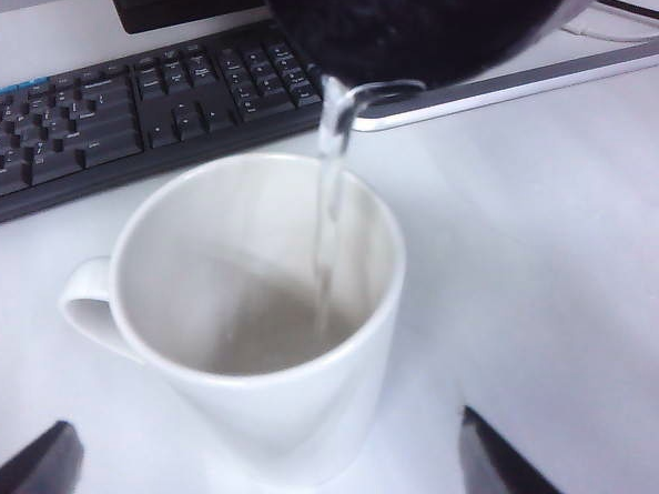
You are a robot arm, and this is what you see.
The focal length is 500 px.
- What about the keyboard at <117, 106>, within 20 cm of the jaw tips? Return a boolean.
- false
